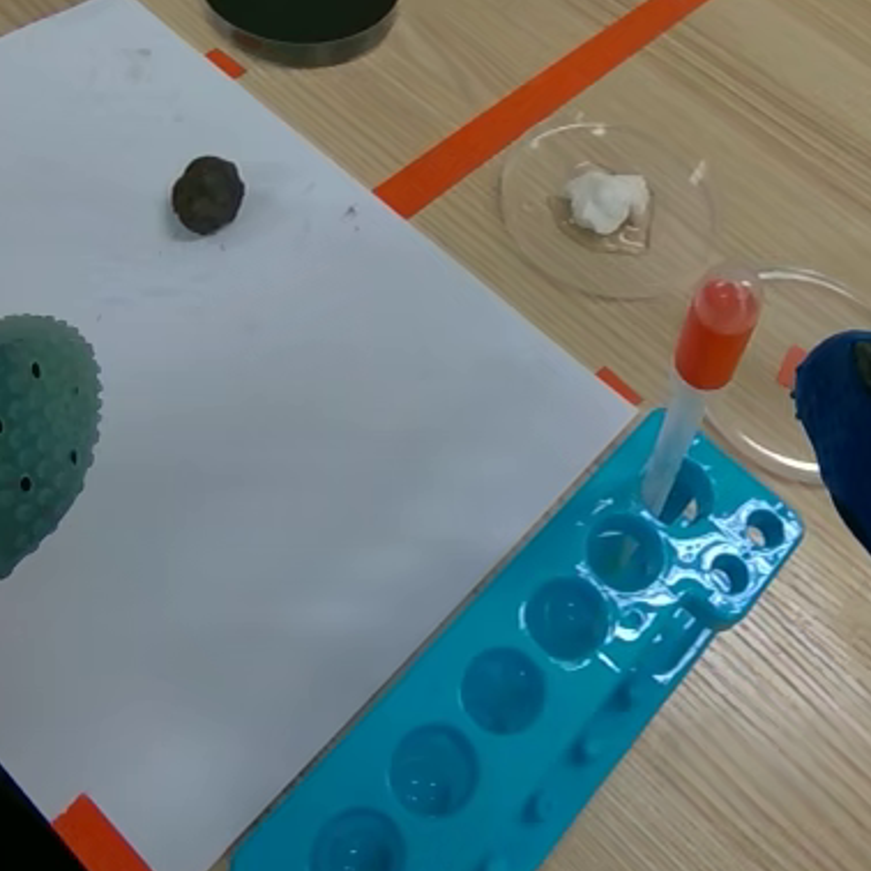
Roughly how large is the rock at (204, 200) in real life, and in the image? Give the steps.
Physical span ≈ 3.0 cm
Edge pixels: (189, 232), (225, 160)
Apparent span = sqrt((225 - 189)^2 + (232 - 160)^2) = 80 px
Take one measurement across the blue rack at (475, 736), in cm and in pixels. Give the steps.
Physical span ≈ 6.1 cm
Edge pixels: (440, 633), (600, 786)
Apparent span = sqrt((600 - 440)^2 + (786 - 633)^2) = 221 px
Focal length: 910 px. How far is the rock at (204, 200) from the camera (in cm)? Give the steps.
Distance = focal length * physical span / apparent span = 910 * 3.0 / 80 = 34.1 cm
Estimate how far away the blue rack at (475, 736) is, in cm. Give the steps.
Distance = focal length * physical span / apparent span = 910 * 6.1 / 221 = 25.1 cm
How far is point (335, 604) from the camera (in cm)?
27.6
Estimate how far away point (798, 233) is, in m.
0.383
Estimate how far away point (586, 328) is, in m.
0.342
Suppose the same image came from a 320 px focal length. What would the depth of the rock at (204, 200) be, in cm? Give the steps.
Distance = focal length * physical span / apparent span = 320 * 3.0 / 80 = 12.0 cm
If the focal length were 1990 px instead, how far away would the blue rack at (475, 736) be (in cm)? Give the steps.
Distance = focal length * physical span / apparent span = 1990 * 6.1 / 221 = 54.9 cm
